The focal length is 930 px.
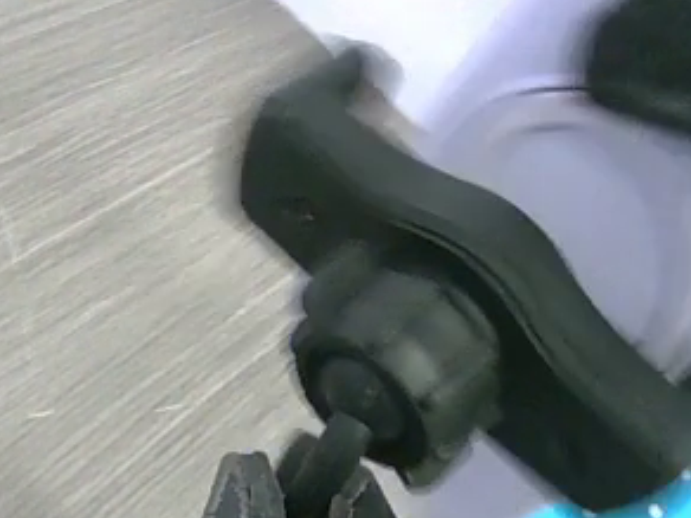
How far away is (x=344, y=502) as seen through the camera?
0.123 m

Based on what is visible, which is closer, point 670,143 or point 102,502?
point 670,143

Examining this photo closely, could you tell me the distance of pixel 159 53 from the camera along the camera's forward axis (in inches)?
18.56

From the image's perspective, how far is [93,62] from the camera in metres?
0.446

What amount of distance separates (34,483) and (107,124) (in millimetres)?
182

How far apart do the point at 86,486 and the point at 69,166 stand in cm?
14.9

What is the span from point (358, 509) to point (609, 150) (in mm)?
76

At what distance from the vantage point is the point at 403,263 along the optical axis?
0.121 meters

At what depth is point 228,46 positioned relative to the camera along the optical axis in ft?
1.632

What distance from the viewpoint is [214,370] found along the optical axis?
0.363m

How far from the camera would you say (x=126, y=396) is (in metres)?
0.339

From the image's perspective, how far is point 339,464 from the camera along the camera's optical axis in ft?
0.394

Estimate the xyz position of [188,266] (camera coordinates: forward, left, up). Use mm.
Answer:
(391, 66, -4)

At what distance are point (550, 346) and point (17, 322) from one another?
26.9cm

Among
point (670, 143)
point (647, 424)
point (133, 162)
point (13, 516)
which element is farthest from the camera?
point (133, 162)

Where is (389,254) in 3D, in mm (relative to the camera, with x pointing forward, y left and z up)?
(122, -6, 0)

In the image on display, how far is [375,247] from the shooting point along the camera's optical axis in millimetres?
123

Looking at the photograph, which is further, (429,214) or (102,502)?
(102,502)

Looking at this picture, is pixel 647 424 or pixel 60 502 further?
pixel 60 502

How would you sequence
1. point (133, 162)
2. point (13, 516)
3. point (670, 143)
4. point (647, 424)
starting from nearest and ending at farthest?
point (647, 424), point (670, 143), point (13, 516), point (133, 162)

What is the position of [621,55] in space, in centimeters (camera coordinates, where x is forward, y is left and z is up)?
(14.5, -4.1, 3.0)

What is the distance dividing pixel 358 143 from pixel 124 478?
0.749ft

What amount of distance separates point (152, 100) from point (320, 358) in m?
0.351
